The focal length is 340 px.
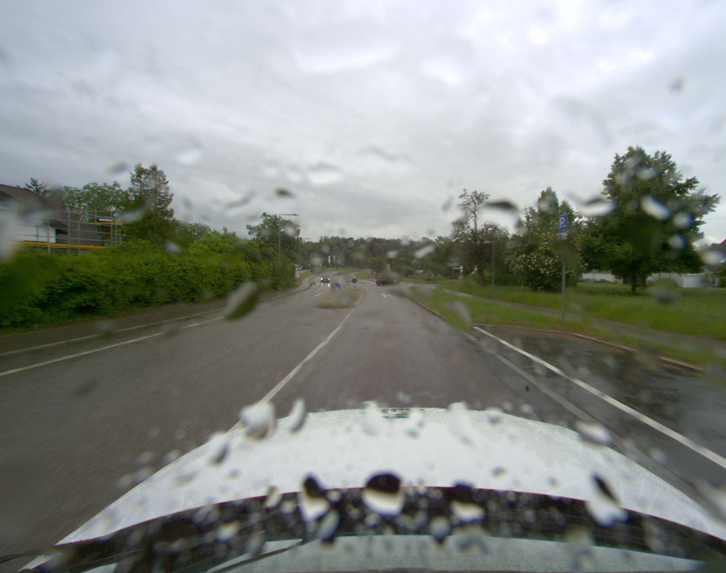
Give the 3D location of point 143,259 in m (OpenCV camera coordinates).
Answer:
(-10.05, -1.24, 16.87)

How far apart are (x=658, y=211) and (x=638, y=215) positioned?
99 centimetres

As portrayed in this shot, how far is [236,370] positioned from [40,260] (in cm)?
943

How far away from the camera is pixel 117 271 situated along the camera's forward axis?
1420 cm

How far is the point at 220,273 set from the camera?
76.5ft

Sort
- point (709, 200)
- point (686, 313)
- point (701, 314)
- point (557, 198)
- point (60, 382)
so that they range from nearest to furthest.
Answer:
1. point (60, 382)
2. point (701, 314)
3. point (686, 313)
4. point (709, 200)
5. point (557, 198)

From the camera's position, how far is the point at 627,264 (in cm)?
1870

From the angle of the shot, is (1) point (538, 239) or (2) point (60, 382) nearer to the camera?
(2) point (60, 382)

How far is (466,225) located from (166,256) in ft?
81.3

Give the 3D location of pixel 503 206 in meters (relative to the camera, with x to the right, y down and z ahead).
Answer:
(11.72, -6.51, 27.35)

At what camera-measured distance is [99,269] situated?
13353 mm

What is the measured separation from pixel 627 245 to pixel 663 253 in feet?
6.75

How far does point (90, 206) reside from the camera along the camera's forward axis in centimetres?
5799

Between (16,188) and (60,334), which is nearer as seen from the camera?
(60,334)

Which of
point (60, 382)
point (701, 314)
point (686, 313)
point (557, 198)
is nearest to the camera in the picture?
point (60, 382)

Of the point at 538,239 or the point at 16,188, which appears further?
the point at 16,188

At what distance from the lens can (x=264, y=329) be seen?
38.4 ft

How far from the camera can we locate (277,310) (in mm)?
18700

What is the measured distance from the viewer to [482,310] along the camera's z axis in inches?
501

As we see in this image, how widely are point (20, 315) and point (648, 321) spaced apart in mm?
18240

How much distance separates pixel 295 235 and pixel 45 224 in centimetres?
4852

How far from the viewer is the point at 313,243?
19.7 metres

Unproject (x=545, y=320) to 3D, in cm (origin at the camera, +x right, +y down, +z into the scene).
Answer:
(551, 100, 988)
